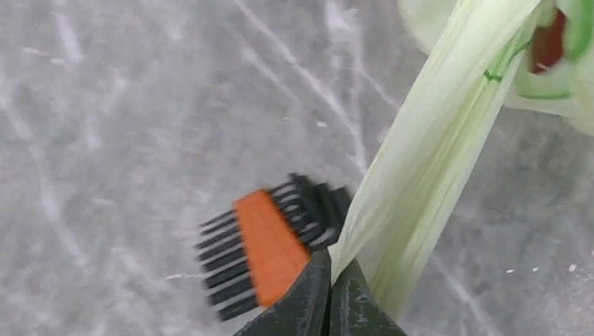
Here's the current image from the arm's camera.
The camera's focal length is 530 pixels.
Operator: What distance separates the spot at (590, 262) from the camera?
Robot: 20.8 centimetres.
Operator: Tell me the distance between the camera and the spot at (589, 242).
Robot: 20.8 centimetres.
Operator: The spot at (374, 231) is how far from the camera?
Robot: 13.5 centimetres.
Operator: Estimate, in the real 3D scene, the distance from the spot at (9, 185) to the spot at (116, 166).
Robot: 6.0 centimetres.
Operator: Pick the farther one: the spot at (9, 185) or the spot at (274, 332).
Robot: The spot at (9, 185).
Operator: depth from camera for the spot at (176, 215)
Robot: 25.8 centimetres.
